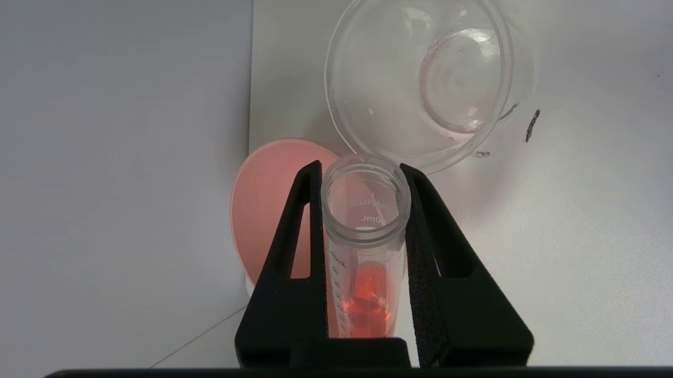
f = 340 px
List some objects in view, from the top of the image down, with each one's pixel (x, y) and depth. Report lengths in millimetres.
clear glass bowl: [420, 84], 240 mm
pink bowl: [263, 182], 279 mm

